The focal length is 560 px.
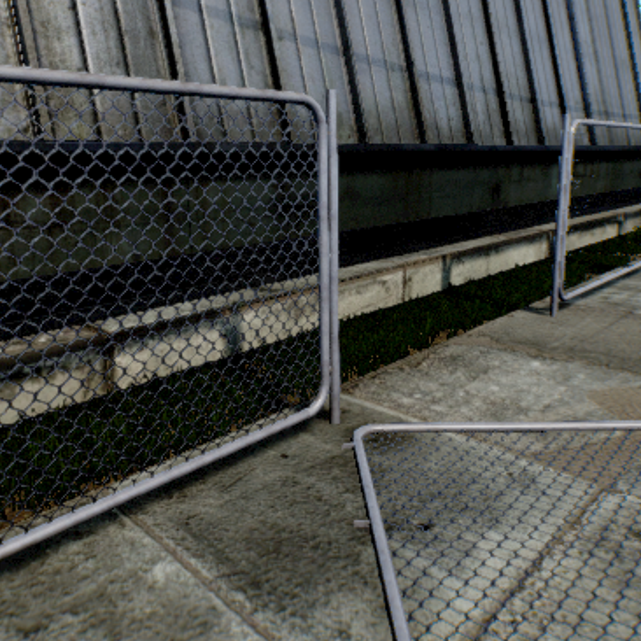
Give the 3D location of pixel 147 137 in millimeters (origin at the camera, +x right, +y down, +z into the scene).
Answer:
(-1693, -1793, 5209)

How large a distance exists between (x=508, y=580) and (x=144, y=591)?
155 centimetres

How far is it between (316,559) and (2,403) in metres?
2.60

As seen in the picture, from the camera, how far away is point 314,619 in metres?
2.32

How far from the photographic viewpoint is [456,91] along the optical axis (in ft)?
31.0

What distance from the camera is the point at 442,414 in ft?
13.6

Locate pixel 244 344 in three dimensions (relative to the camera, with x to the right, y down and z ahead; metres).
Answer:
(-0.77, 0.22, 5.49)

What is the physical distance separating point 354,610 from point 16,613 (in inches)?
54.2

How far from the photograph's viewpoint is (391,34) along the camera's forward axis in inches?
324

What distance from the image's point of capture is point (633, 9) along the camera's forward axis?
17.2 m

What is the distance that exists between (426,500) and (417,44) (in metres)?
7.77

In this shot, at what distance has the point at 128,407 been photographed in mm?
4271

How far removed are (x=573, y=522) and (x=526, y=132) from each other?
32.7ft

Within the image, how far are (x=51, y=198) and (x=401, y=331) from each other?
11.7ft

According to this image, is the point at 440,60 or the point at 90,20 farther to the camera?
the point at 440,60

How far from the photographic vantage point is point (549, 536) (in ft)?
9.36

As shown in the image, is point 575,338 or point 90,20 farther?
point 575,338

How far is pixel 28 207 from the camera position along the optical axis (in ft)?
14.7

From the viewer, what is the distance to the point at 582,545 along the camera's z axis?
2800 mm

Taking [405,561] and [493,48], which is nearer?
[405,561]

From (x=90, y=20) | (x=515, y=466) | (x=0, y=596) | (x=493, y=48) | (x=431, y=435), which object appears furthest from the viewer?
(x=493, y=48)

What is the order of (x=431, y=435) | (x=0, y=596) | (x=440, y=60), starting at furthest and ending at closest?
1. (x=440, y=60)
2. (x=431, y=435)
3. (x=0, y=596)

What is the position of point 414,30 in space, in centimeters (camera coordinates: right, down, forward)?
(145, -458, 867)
